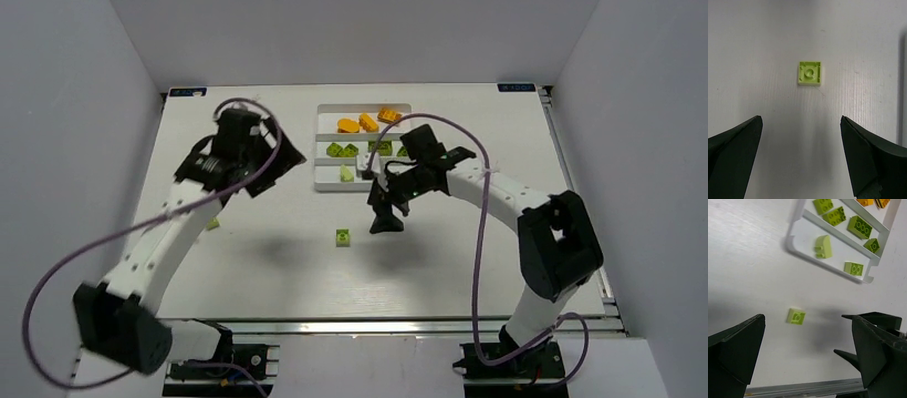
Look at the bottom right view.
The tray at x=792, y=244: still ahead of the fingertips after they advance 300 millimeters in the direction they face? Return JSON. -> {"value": false}
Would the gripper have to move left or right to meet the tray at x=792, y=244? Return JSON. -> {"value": "left"}
